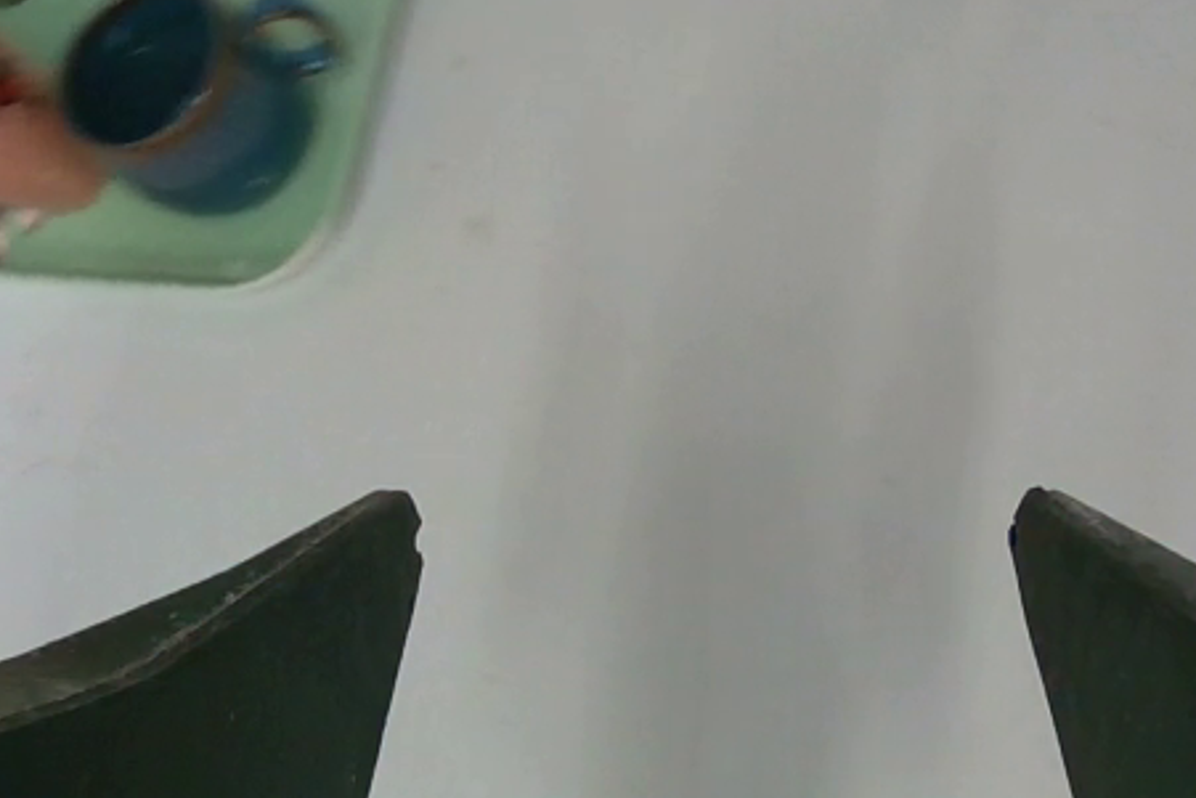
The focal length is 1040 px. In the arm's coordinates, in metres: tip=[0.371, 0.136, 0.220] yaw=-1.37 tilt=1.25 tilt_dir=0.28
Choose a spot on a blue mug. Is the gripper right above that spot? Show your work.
Blue mug: pixel (176, 80)
Going straight down, the gripper lands at: (870, 660)
Error right in the image ≈ -0.272 m
Error up in the image ≈ 0.240 m
Image right, in the arm's axes = (cos(yaw), sin(yaw)) = (cos(-1.37), sin(-1.37)) = (0.199, -0.980)
Image up, in the arm's axes = (-sin(yaw), cos(yaw)) = (0.980, 0.199)
Move = error right × image right + error up × image up = -0.272 × (0.199, -0.980) + 0.240 × (0.980, 0.199) = (0.181, 0.314) m
Goal = tip + move = (0.371, 0.136) + (0.181, 0.314) = (0.552, 0.450) m
Distance to move = √(0.181² + 0.314²) = 0.362 m
Lined up (within 0.02 m)? 0.362 ≥ 0.02, so no
